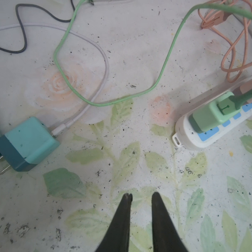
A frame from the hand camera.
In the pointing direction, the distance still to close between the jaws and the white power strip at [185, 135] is 102 mm.
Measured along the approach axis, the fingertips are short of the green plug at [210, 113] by 86 mm.
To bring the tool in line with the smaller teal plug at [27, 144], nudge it left.
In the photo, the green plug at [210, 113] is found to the right of the gripper.
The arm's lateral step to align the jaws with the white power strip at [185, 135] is 61 mm to the right.
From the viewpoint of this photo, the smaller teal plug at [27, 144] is 152 mm away.
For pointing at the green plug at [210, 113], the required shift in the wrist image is up.
